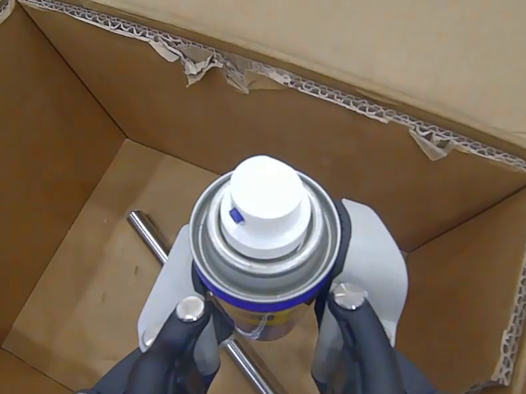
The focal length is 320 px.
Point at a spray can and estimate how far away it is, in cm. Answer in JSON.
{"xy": [265, 231], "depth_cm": 7.5}
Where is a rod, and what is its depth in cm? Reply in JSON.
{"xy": [143, 226], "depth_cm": 27.4}
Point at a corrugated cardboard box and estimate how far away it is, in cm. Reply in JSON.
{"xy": [413, 33], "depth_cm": 13.7}
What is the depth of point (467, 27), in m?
0.134
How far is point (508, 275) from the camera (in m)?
0.134
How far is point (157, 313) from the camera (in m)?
0.092
